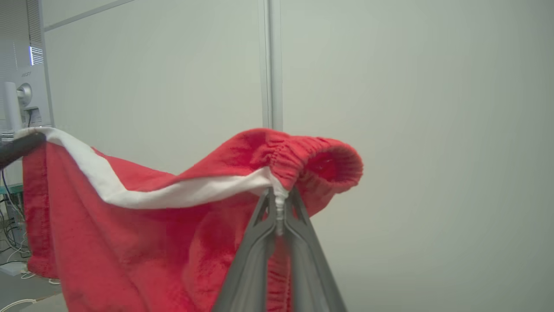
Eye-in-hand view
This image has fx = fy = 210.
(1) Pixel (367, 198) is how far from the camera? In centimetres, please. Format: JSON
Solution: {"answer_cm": 56.8}
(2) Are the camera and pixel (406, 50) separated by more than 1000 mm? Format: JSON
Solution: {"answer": false}
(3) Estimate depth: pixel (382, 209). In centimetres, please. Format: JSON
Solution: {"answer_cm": 55.8}
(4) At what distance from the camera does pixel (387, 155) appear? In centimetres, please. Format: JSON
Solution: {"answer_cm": 54.0}
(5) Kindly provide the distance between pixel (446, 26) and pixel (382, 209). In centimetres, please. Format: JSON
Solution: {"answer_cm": 44.8}
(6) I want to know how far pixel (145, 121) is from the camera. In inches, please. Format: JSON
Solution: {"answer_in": 30.6}
